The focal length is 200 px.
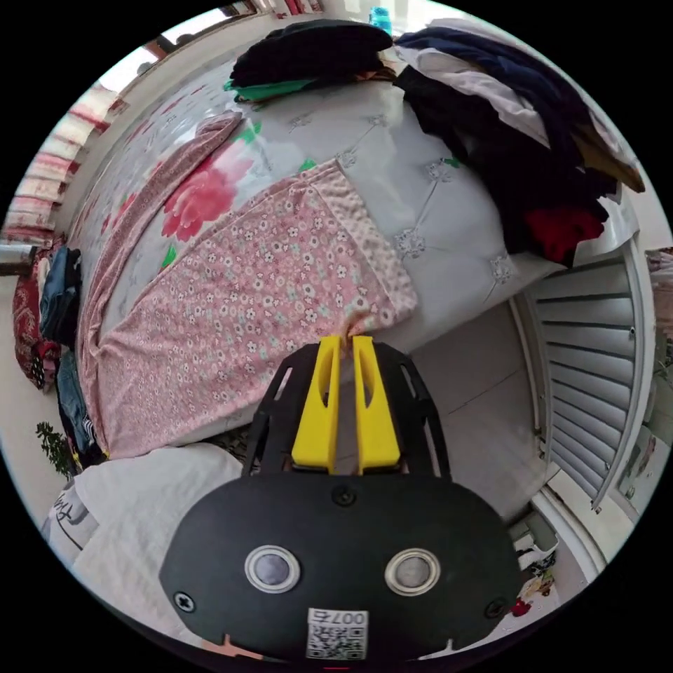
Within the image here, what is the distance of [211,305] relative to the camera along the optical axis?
0.183 metres

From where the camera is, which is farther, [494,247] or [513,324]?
[513,324]

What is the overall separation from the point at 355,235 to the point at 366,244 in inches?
0.51

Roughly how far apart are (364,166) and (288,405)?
0.776 ft

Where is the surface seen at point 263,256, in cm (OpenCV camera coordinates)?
(-7.4, -8.5, 17.3)

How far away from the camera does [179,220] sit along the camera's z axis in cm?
20.2

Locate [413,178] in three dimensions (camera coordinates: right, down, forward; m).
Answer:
(0.078, -0.172, 0.154)

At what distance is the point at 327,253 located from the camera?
0.530 ft

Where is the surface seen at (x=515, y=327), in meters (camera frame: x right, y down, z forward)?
(0.888, -0.081, 0.754)

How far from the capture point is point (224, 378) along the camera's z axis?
0.190m

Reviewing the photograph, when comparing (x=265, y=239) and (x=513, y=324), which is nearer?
(x=265, y=239)

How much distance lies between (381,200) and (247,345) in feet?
0.634

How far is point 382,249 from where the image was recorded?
0.157 m

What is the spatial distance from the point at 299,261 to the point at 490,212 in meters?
0.208

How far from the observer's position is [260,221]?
16.8cm

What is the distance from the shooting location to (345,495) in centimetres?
4.6

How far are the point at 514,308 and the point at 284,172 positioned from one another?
1.086m

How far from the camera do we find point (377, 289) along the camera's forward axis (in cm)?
15.4

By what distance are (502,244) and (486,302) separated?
0.070 metres

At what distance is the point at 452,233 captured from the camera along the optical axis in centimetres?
15.3
